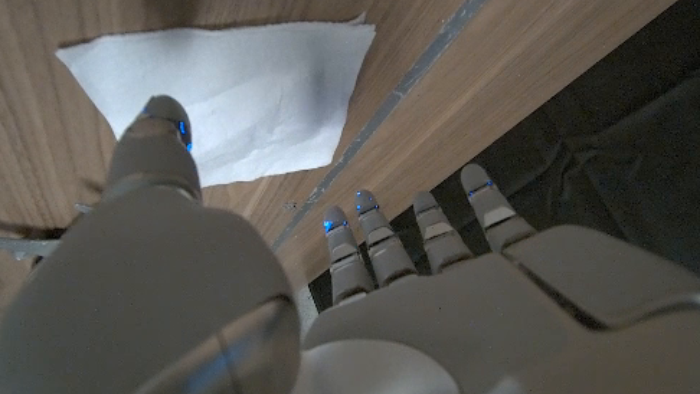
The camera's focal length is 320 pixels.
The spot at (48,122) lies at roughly 17.4 cm from the camera.
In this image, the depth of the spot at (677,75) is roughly 31.6 cm.
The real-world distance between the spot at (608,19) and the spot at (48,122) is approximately 43.4 cm.
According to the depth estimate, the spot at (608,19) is 29.7 cm from the camera.
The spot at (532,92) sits 37.0 cm from the camera.
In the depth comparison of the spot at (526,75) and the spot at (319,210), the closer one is the spot at (526,75).
